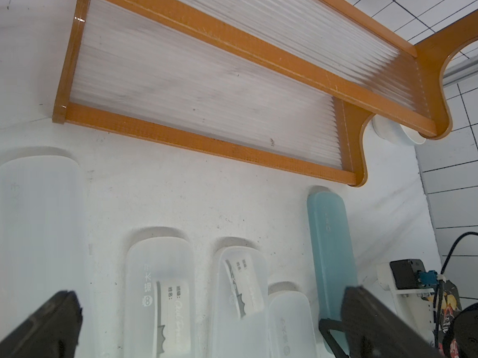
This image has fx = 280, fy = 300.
how much to move the arm left or right and up or down so it lines up with the labelled frosted case at (x=160, y=345)
In centimetres, please.
left by 4.2; down by 21.8
what's the forward distance to the labelled frosted case at (x=160, y=345) from the fingertips along the tool axis
In centimetres, please. Digits only.
10.6
